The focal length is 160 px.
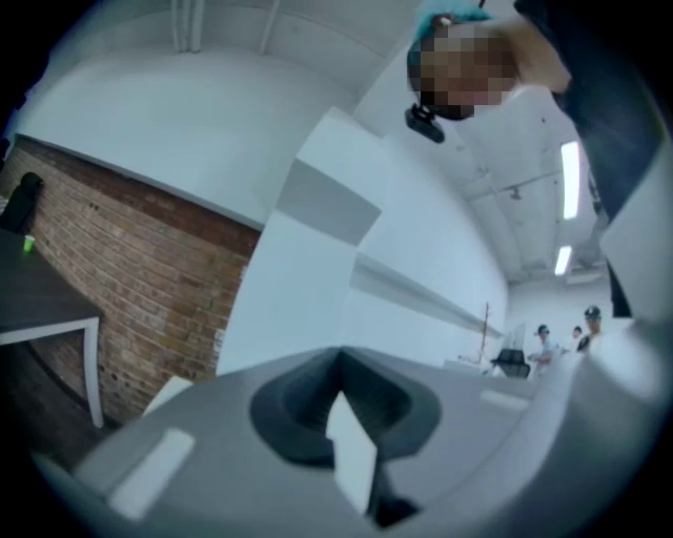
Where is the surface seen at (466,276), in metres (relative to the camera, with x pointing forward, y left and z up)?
(1.397, -1.357, -0.090)

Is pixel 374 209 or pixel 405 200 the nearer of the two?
pixel 374 209

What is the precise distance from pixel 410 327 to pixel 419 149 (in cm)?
182.1

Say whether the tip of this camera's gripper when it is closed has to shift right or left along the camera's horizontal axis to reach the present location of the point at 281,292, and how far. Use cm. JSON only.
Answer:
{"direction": "left", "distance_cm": 20.9}

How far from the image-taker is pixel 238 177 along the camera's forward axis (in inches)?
22.24

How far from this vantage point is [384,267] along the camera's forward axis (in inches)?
34.39

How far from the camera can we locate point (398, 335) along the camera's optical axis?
3.397 ft

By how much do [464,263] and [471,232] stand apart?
687 mm

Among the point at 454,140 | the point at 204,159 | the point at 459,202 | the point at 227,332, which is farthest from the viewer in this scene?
the point at 459,202

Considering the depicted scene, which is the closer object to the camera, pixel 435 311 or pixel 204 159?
pixel 204 159

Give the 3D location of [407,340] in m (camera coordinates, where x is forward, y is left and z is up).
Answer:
(1.074, -0.529, -0.546)

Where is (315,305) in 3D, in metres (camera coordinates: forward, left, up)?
(0.604, 0.081, -0.144)

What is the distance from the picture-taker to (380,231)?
862mm

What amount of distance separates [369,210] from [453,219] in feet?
4.691

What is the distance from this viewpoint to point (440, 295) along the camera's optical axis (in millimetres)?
1086

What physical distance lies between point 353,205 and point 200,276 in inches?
28.64

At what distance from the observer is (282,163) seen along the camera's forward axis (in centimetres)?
66.1

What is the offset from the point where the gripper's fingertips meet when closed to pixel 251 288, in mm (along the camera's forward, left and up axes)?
(399, 302, -16)

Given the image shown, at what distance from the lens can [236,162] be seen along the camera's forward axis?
56.2cm

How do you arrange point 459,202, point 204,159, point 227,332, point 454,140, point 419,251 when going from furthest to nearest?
1. point 459,202
2. point 454,140
3. point 419,251
4. point 204,159
5. point 227,332

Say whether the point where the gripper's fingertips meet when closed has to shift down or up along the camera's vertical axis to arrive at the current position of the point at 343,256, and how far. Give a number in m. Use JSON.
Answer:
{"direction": "up", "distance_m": 0.103}

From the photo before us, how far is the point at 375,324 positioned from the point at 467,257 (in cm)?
140.7

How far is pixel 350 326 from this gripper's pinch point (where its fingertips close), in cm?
81.7

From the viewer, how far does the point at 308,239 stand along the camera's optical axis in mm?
626

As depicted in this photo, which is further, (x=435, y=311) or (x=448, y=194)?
(x=448, y=194)

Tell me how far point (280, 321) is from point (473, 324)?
2.497m

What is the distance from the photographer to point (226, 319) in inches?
23.66
